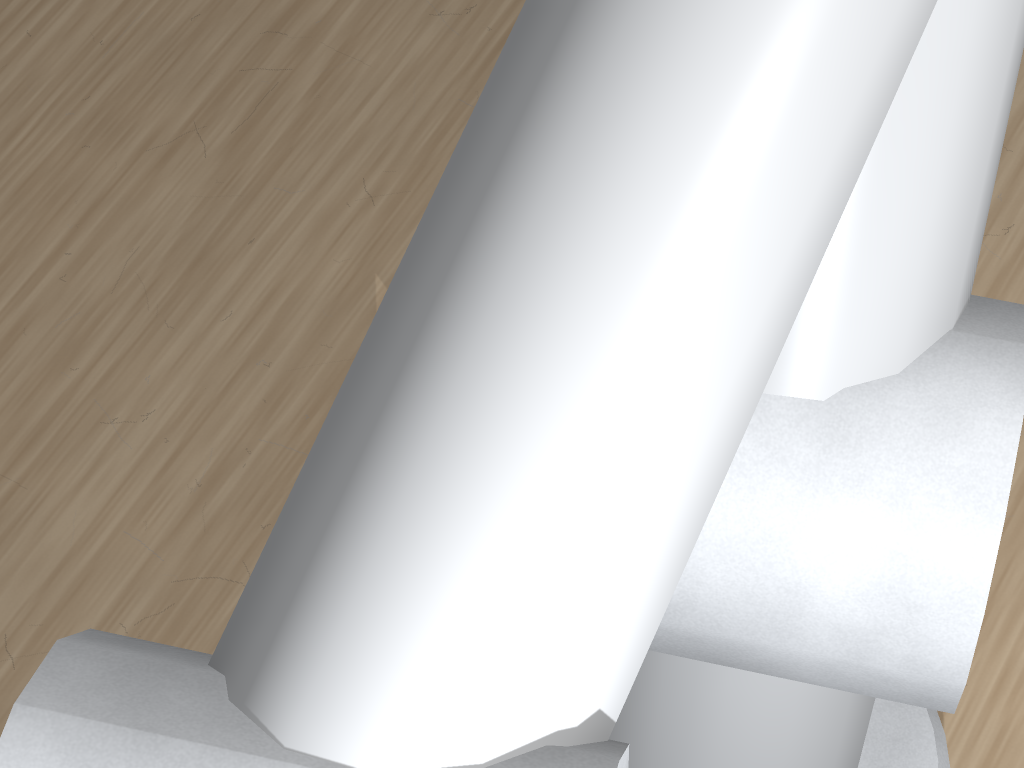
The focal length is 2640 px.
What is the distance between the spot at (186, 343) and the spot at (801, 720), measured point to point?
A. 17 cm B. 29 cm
B
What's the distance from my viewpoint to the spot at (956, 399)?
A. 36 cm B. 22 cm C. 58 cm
C
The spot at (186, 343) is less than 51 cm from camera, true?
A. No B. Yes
A
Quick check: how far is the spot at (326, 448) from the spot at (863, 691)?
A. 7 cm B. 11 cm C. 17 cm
C
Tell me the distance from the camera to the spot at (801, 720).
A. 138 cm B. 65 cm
B
